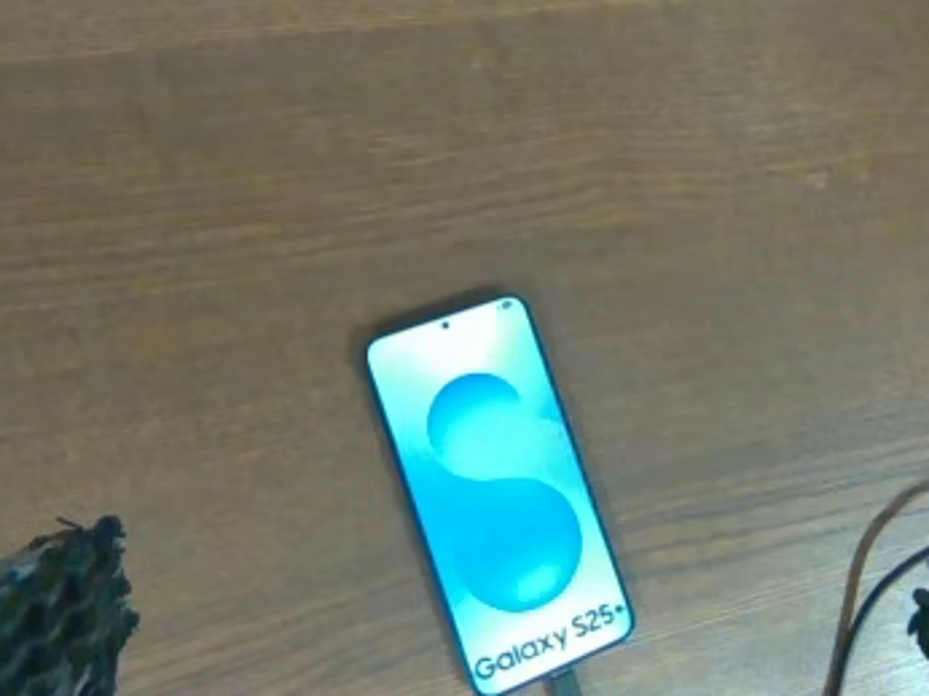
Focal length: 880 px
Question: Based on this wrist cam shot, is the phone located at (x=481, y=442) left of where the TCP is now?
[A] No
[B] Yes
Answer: B

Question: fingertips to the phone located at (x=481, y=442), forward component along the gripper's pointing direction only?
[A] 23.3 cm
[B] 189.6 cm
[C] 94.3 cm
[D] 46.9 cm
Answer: A

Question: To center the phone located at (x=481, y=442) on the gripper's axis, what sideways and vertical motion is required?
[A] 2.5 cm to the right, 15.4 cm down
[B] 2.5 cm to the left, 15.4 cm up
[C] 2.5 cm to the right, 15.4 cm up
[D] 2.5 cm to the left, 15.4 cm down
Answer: D

